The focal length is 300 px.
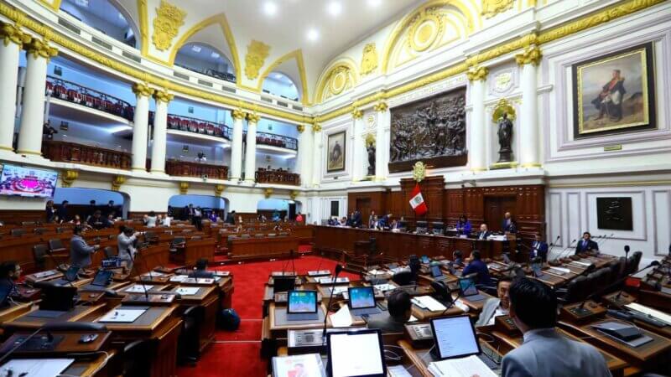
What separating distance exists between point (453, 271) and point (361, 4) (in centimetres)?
1260

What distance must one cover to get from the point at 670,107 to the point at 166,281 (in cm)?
1062

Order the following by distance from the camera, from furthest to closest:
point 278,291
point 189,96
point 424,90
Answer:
point 189,96, point 424,90, point 278,291

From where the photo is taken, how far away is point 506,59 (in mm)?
9492

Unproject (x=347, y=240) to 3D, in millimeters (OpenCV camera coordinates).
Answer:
(419, 1776, 10344)

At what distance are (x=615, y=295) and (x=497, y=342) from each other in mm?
2498

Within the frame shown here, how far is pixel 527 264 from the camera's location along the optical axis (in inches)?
220

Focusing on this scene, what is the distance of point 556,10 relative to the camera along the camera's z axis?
28.4ft

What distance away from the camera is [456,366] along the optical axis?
1.79 metres

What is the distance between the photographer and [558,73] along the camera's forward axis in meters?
8.57

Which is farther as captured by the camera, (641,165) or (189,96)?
(189,96)

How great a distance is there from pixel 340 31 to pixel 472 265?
46.5 ft

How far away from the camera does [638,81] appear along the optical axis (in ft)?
24.0

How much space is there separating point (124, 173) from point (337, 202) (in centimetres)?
964

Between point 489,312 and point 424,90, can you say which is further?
point 424,90

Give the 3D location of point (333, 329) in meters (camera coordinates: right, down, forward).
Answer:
(-0.02, 1.15, 2.44)

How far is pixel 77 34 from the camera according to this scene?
10820 mm

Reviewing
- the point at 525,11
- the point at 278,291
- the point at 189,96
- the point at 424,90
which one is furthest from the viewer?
the point at 189,96

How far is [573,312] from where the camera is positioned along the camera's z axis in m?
2.40

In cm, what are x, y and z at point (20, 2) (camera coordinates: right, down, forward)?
(-957, -565, 913)

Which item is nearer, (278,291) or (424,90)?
(278,291)

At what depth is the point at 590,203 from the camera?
7805 millimetres

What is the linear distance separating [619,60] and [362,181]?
921 centimetres
